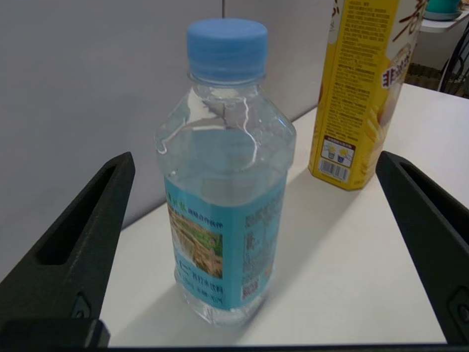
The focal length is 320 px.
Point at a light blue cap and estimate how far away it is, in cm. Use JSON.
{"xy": [227, 41], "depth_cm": 11.3}
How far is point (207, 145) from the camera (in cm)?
13.6
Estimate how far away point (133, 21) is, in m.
0.211
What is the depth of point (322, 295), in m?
0.233
